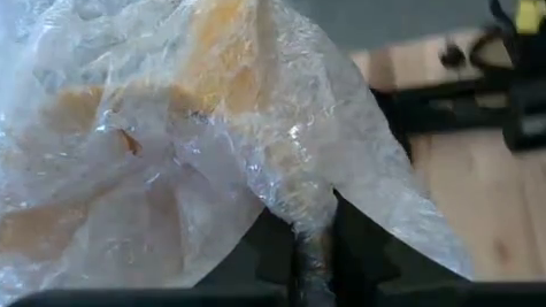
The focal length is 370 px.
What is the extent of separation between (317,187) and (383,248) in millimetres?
21

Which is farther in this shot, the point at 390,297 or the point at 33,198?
the point at 33,198

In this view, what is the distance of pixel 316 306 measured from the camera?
0.08m

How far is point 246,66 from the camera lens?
3.94 inches

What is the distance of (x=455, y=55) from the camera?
55.6 centimetres

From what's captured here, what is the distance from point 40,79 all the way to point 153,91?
0.04 m

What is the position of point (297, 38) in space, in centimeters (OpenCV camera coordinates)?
(0.7, -3.5, 11.3)

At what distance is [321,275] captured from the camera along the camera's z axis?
3.16 inches

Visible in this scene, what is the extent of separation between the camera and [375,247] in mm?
71

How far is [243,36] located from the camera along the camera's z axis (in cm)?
10.4

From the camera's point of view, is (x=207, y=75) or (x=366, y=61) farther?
(x=366, y=61)

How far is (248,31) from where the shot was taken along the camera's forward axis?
0.10 metres

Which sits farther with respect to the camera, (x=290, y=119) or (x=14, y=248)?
(x=14, y=248)

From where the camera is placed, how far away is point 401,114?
0.51 m

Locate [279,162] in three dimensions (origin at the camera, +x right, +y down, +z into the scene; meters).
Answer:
(0.002, 0.002, 0.085)

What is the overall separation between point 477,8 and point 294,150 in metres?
1.78

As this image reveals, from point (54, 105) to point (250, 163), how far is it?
0.06 m

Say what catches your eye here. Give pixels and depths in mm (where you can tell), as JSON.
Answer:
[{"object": "plastic bag", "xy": [192, 68]}, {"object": "bubble wrap", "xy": [305, 208], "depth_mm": 82}]
